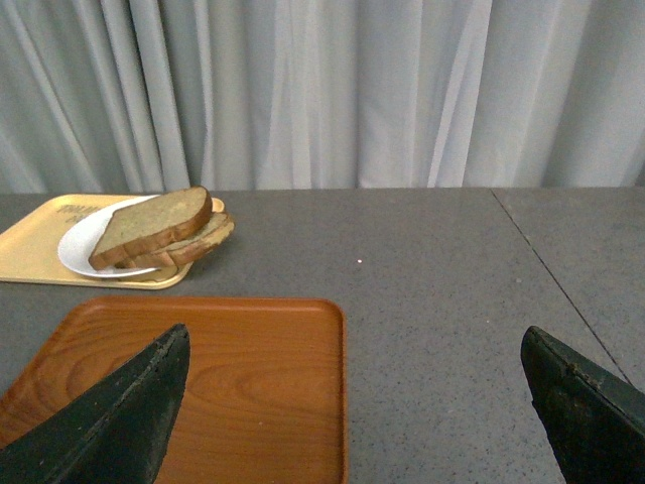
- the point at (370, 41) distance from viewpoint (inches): 22.4
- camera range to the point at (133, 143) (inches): 26.4
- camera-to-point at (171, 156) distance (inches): 26.9
